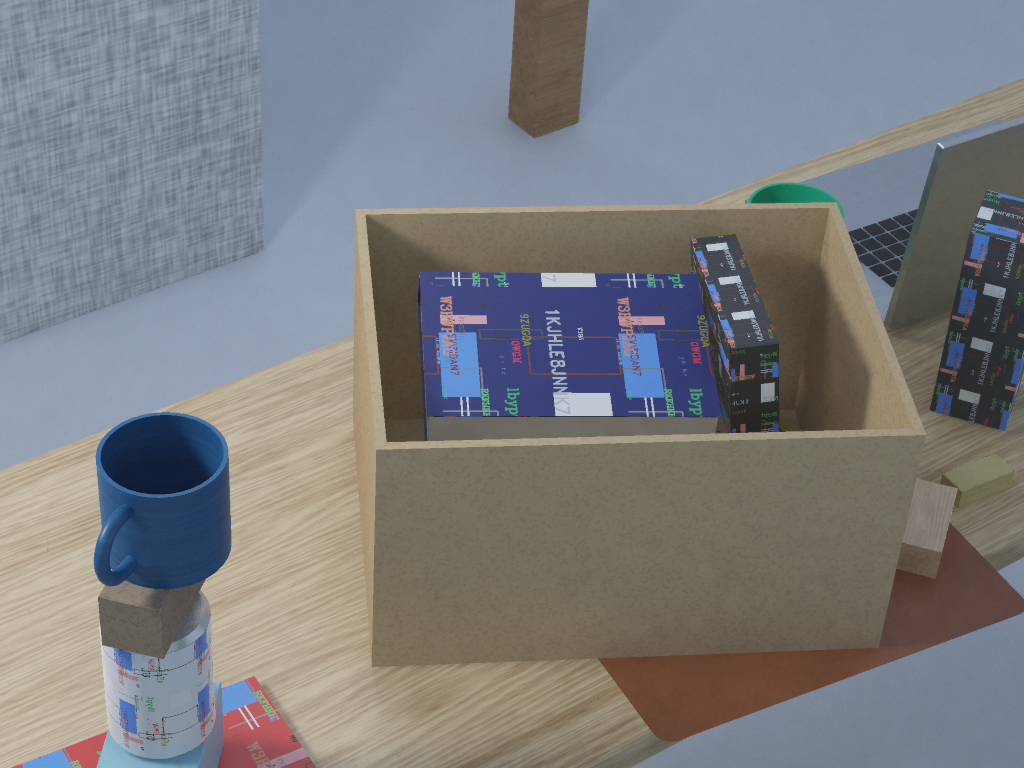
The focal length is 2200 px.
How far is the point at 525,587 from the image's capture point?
165.4 cm

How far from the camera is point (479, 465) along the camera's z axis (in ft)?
5.157

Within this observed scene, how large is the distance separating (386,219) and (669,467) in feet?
1.142

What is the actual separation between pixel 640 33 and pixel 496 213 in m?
2.181

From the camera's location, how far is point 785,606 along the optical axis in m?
1.696

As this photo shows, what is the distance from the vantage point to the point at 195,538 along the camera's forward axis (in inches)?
55.08

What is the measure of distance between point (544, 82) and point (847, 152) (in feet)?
4.291

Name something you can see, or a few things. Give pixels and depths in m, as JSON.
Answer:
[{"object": "can", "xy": [163, 691], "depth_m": 1.462}]

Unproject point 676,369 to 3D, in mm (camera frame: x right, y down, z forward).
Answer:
(126, -11, 1687)

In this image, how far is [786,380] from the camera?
1937 millimetres

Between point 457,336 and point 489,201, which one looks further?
point 489,201

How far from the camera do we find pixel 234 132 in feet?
10.371

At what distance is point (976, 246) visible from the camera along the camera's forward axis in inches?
73.08

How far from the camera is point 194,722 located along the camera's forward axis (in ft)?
4.909

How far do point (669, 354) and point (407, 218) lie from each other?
0.823ft

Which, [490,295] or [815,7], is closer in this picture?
[490,295]

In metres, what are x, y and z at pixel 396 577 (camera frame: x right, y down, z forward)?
(-0.086, 0.144, 1.633)
